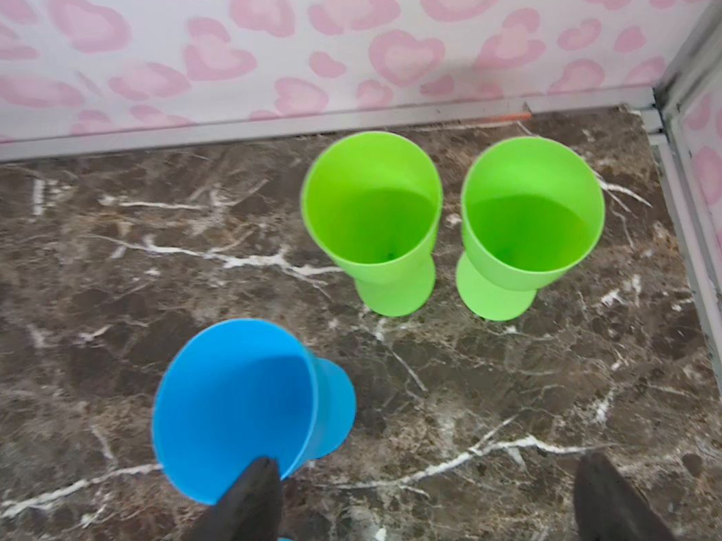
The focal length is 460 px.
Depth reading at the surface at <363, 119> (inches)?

19.1 inches

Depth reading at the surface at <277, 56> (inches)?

16.8 inches

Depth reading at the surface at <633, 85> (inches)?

18.1 inches

